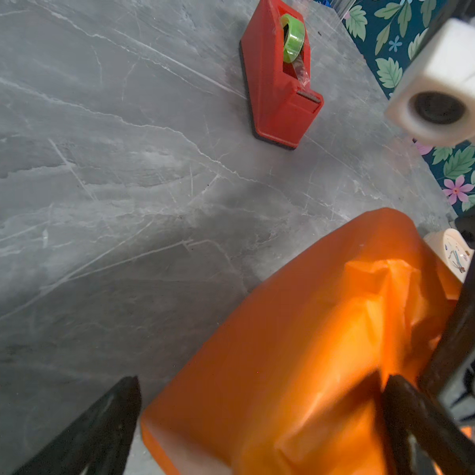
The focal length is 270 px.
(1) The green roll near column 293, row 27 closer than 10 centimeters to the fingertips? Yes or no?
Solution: No.
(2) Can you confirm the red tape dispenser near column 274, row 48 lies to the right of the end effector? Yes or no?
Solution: Yes.
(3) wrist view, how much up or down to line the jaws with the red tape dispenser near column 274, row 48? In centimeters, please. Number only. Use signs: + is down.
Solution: -13.3
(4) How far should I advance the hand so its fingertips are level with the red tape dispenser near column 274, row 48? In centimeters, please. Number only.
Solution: 28.2
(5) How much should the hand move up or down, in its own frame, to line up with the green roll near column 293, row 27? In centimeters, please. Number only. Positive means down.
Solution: -15.3
